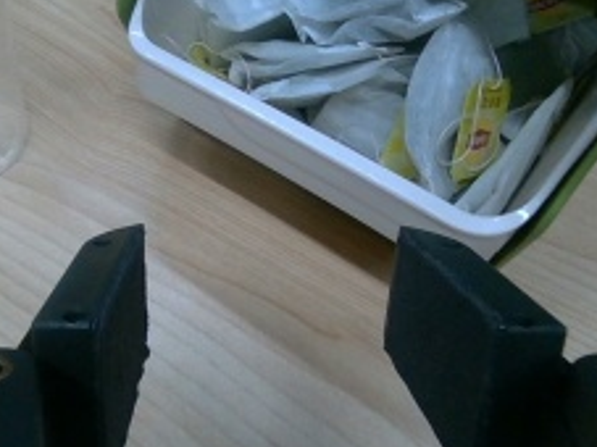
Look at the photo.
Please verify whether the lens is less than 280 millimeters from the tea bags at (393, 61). Yes
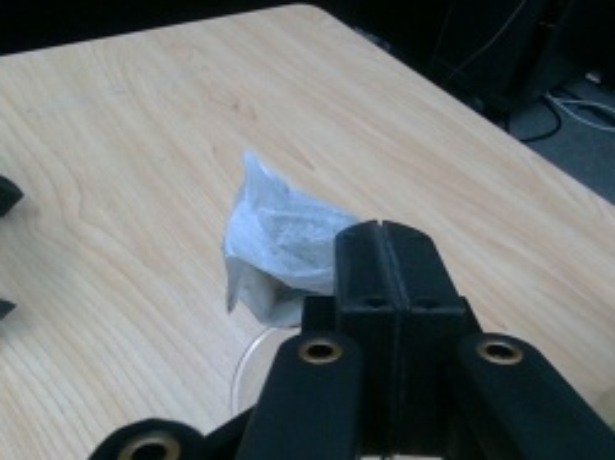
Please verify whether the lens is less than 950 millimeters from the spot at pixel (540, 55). No
